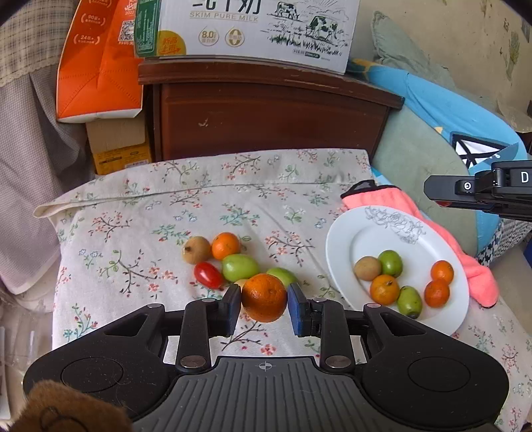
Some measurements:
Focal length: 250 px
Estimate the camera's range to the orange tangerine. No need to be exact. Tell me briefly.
About 138 millimetres.
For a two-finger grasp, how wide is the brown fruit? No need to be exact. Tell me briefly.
Roughly 30 millimetres.
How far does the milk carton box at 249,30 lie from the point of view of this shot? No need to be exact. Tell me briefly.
Approximately 298 millimetres.
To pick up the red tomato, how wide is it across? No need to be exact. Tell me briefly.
20 millimetres or so.
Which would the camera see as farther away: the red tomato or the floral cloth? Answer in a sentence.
The floral cloth is more distant.
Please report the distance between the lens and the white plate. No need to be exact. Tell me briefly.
287 millimetres.
